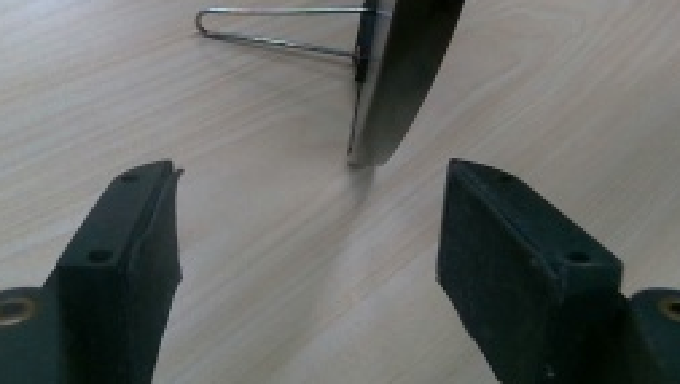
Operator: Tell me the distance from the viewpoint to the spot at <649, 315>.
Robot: 0.068 m.
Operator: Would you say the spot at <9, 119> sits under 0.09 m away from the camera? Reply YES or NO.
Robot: NO.
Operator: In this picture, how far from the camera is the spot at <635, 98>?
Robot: 0.315 m.
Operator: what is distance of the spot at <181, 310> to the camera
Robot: 0.179 m.
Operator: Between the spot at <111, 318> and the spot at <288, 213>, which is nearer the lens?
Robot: The spot at <111, 318>.
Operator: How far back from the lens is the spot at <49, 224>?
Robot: 0.179 m.
